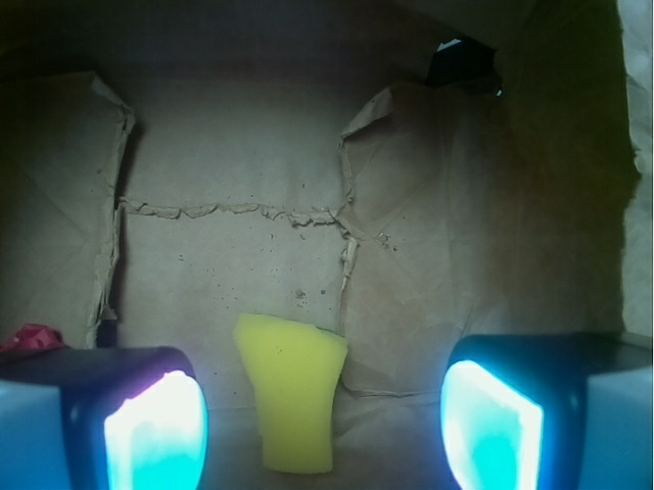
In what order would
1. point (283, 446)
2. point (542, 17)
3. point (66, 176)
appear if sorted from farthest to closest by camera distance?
1. point (66, 176)
2. point (283, 446)
3. point (542, 17)

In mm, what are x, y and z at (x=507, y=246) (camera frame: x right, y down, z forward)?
(89, -1, 149)

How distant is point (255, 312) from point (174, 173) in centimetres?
7.7

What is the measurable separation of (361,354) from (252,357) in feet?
0.186

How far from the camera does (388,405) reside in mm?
157

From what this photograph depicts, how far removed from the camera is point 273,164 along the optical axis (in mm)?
166

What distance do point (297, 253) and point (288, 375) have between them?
5.9 centimetres

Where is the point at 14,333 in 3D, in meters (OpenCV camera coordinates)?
(-0.131, 0.038, 0.137)

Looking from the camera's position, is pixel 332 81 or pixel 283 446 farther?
pixel 332 81

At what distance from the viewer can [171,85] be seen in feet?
0.530

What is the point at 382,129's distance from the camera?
15.9 centimetres

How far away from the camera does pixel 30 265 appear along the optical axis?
0.143 metres

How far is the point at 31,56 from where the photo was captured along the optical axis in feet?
0.478

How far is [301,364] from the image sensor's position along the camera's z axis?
12.5 centimetres

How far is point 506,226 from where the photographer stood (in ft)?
0.491

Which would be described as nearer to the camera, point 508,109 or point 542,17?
point 542,17

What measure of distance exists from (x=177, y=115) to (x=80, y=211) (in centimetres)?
6.4

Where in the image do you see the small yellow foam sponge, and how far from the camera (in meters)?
(293, 392), 0.123 meters
